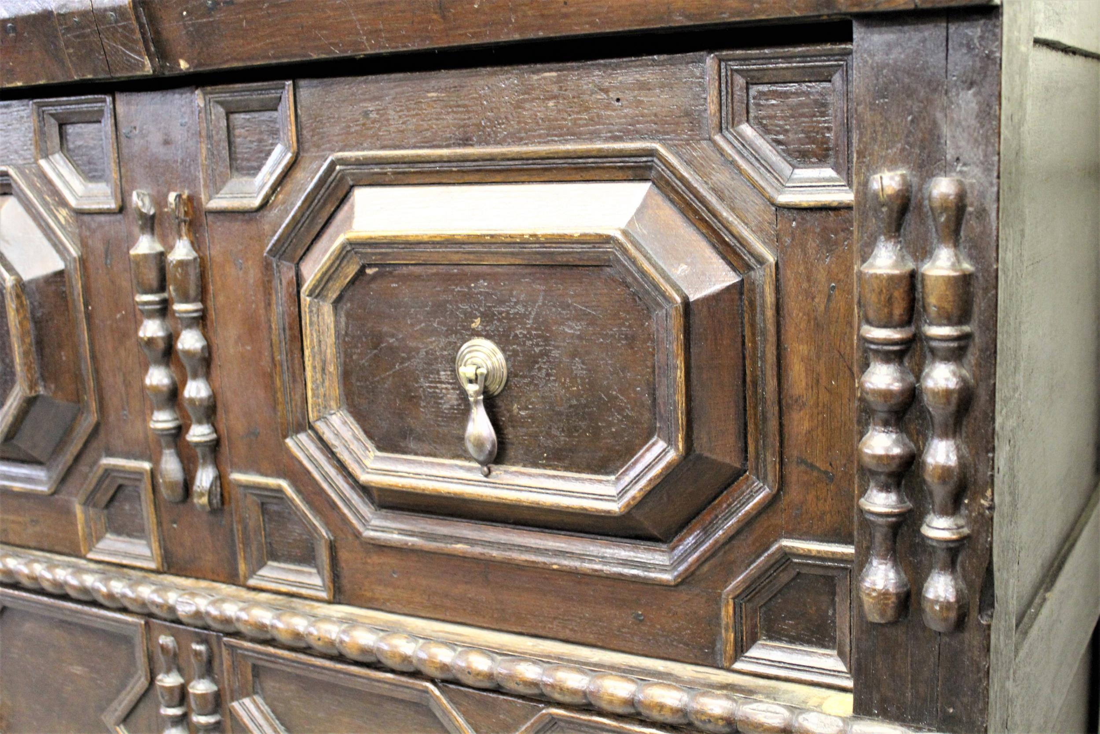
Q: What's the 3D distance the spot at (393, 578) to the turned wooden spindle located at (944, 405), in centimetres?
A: 29.3 cm.
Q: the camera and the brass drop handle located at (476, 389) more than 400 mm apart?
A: Yes.
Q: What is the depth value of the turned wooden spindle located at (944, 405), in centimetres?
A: 64.8 cm.
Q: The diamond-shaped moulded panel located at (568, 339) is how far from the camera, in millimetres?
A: 742 mm.
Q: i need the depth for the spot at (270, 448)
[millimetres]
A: 834 mm.
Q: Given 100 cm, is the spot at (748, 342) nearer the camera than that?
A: Yes.
